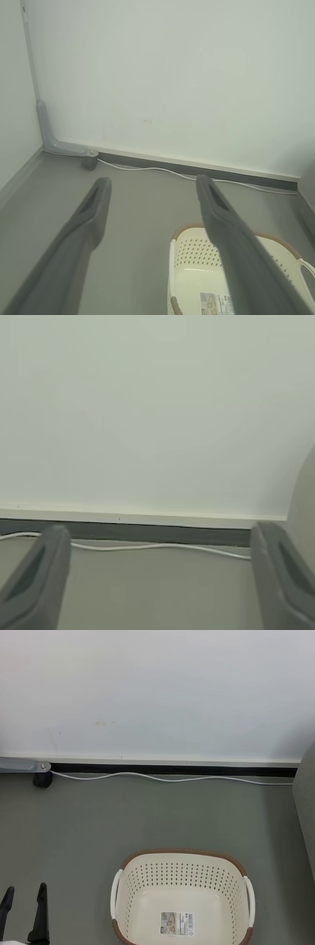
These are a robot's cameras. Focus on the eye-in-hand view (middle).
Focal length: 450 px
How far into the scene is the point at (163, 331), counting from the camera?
around 68.6cm
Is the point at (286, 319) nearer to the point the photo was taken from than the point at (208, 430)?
yes
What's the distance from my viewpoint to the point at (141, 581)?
around 80.8cm
